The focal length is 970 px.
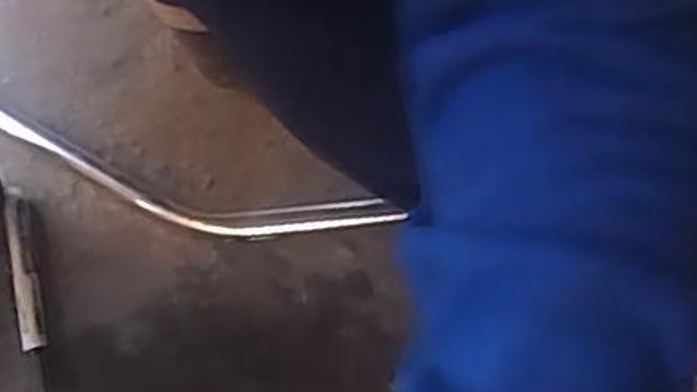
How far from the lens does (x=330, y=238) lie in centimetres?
65.5

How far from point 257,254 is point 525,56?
1.285 feet

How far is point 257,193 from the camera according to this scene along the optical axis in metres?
0.659

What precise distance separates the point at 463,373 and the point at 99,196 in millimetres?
465

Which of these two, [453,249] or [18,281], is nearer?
[453,249]

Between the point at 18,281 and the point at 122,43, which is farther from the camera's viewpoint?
the point at 122,43

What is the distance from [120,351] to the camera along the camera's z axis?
0.619 m

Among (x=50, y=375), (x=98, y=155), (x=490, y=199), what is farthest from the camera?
(x=98, y=155)

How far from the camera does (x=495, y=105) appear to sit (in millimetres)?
286

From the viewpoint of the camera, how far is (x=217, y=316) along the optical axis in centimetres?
62.9

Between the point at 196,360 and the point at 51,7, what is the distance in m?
0.297

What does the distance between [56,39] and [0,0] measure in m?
0.058

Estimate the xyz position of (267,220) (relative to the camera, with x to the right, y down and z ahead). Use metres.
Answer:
(-0.055, 0.017, 0.648)

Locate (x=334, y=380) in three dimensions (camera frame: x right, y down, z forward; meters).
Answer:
(-0.009, 0.115, 0.606)

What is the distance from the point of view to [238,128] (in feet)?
2.239

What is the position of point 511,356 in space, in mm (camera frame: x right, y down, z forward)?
(40, 39, 238)

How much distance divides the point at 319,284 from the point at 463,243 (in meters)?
0.371

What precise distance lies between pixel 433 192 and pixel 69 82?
45.0cm

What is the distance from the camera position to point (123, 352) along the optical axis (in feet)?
2.030

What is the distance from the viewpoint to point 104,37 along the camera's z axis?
2.320 ft

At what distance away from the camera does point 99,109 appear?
684mm

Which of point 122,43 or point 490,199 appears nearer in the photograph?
point 490,199

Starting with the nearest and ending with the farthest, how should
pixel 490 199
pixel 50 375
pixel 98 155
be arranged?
pixel 490 199 → pixel 50 375 → pixel 98 155
